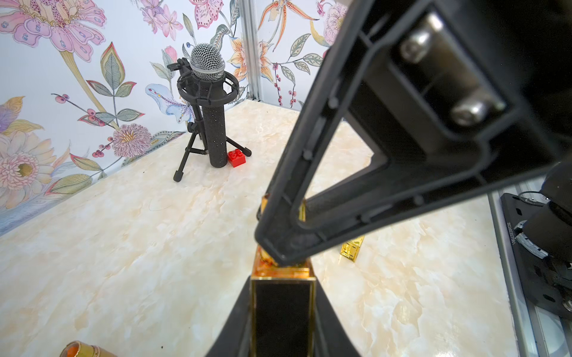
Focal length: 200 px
Q: Report fingertip-to-red brick at (237, 158) range. Answer in centimetres.
A: The red brick at (237, 158) is 38.9 cm away.
Q: In the approach direction, what's the distance between the fingertips and the tripod at (207, 101) (centimetres)?
A: Still 26.5 cm.
Q: Which way and how far, horizontally and vertically, to line the fingers up with the tripod at (207, 101) (centimetres)?
A: Needs 11.8 cm left and 4.0 cm up to point at the tripod at (207, 101).
